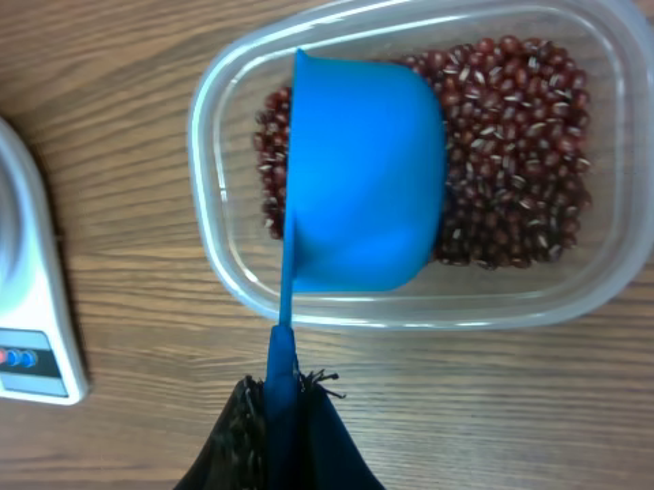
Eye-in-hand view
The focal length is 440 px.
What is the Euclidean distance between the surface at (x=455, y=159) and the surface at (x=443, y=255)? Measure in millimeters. 42 mm
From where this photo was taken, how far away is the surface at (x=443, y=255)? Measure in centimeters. 20.0 cm
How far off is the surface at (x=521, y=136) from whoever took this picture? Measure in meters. 0.175 m
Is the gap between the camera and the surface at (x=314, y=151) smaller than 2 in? no
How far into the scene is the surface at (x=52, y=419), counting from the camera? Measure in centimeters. 32.9 cm
